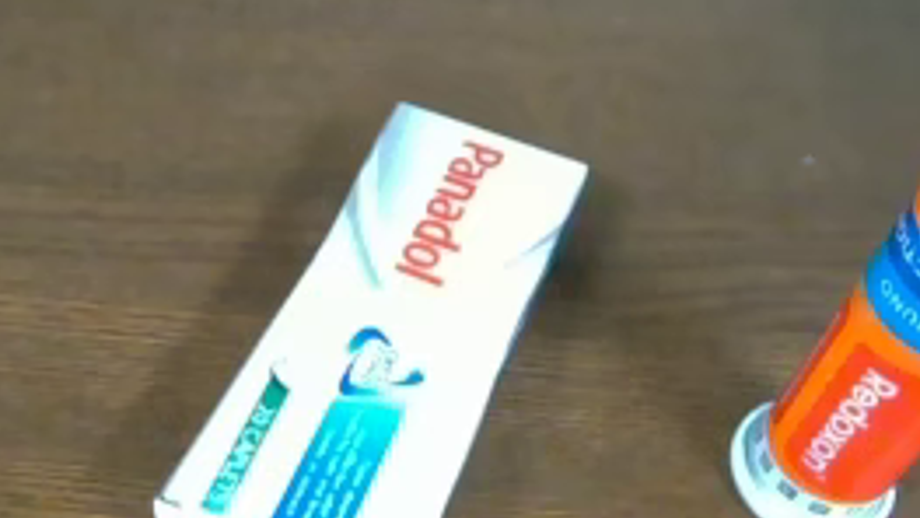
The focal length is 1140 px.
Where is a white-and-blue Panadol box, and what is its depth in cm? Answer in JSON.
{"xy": [302, 498], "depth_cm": 21.4}
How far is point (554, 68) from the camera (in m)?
0.340
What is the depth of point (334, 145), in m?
0.316
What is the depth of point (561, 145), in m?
0.319
